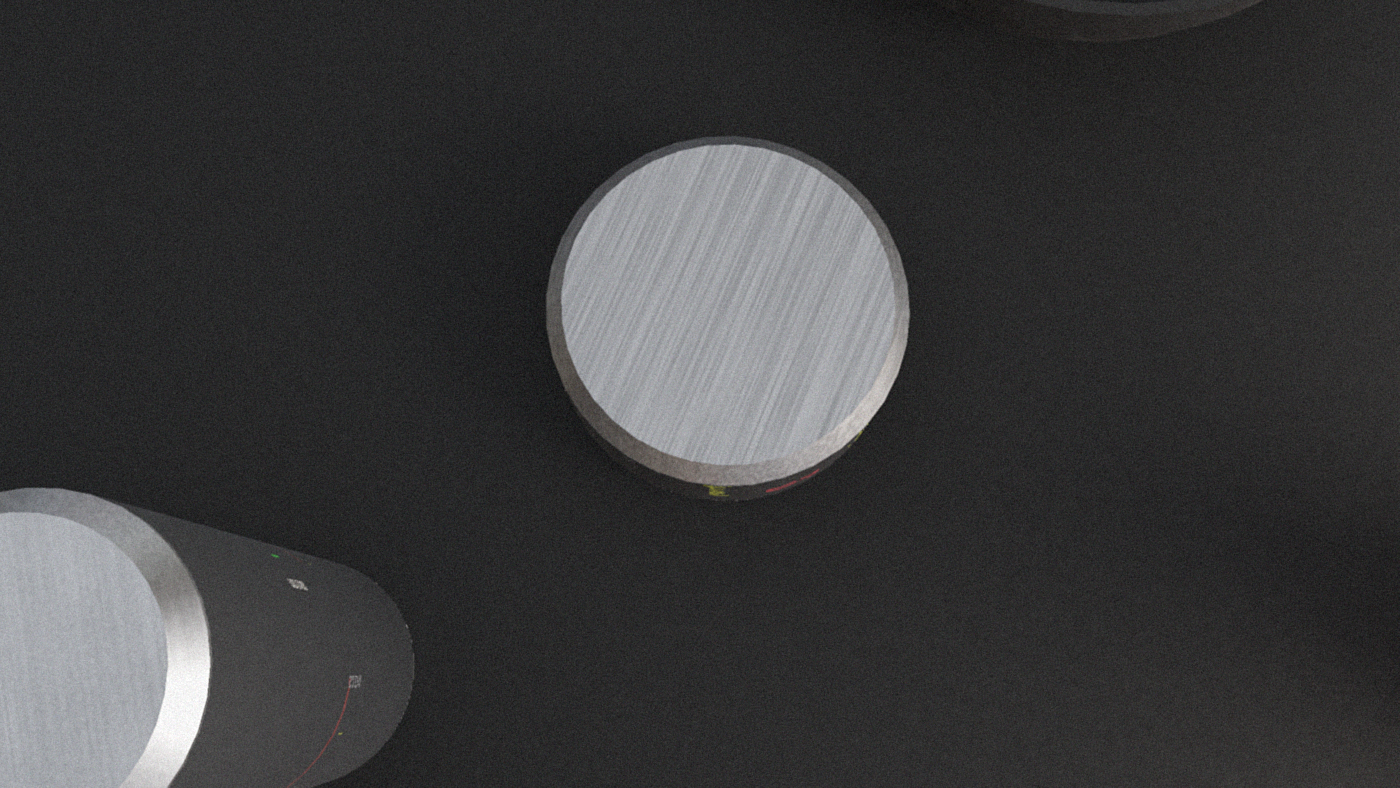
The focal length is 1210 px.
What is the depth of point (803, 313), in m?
0.279
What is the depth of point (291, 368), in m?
0.311
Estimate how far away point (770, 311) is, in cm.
27.9
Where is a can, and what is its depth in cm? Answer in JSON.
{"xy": [727, 316], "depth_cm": 27.9}
